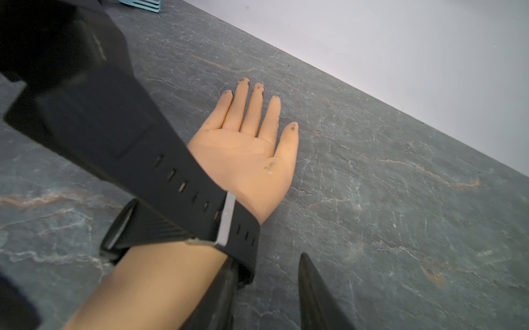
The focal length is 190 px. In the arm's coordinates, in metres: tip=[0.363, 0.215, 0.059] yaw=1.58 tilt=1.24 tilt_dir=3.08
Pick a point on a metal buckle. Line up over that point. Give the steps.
Metal buckle: at (223, 235)
Where the gripper would land: (252, 287)
Error right in the picture ≈ -0.024 m
Error up in the picture ≈ 0.007 m
Picture right, in the arm's axes = (cos(yaw), sin(yaw)) = (cos(1.58), sin(1.58)) = (-0.009, 1.000)
Picture up, in the arm's axes = (-sin(yaw), cos(yaw)) = (-1.000, -0.009)
Move = error right · picture right + error up · picture up = -0.024 · (-0.009, 1.000) + 0.007 · (-1.000, -0.009) = (-0.007, -0.024) m
Goal = tip + move = (0.363, 0.215) + (-0.007, -0.024) = (0.356, 0.191) m
Distance to move = √((-0.007)² + (-0.024)²) = 0.025 m
Lined up before moving (within 0.02 m)? 0.025 ≥ 0.02, so no
